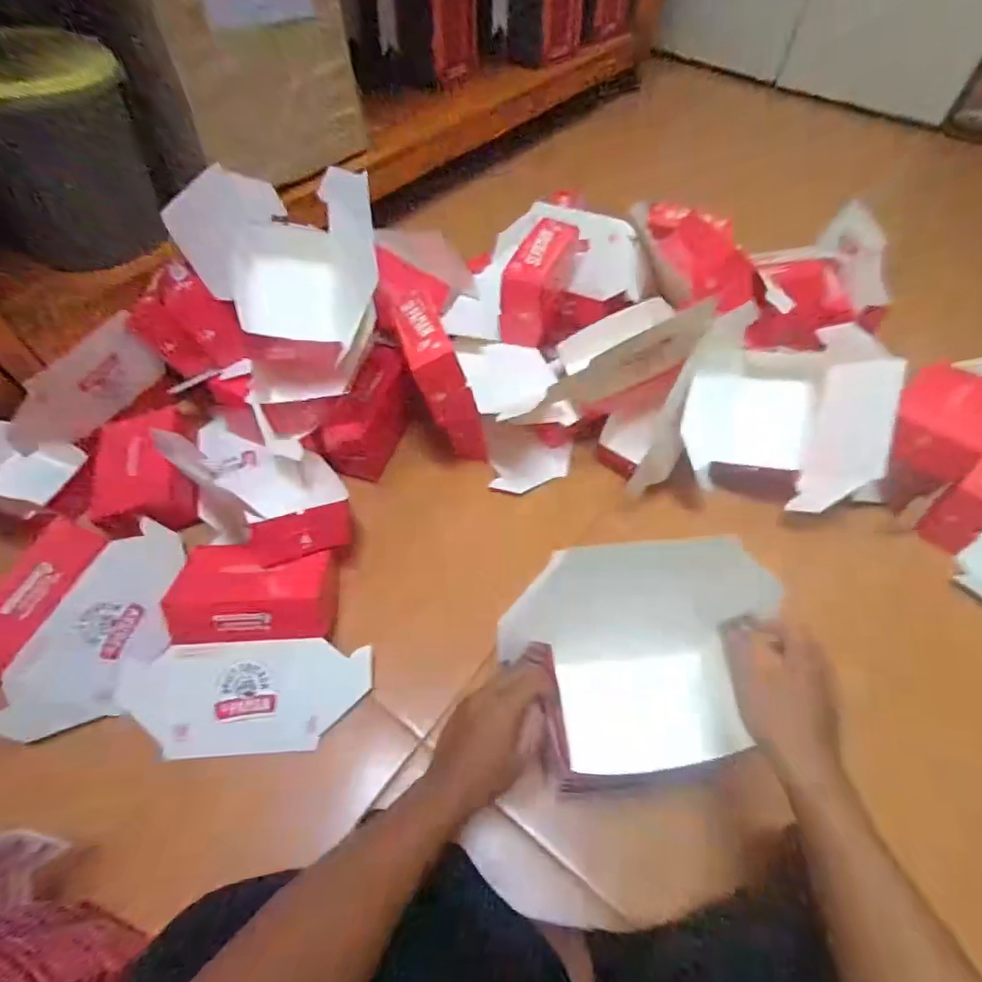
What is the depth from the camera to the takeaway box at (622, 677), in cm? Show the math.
Edge pixels: (503, 614), (774, 614)
True size parallel to the image plane ~ 28.0 cm
Apparent size = 774 - 503 = 271 px
Focal length ~ 540 px
Distance from the camera = focal length * true size / apparent size = 540 * 28.0 / 271 = 55.8 cm
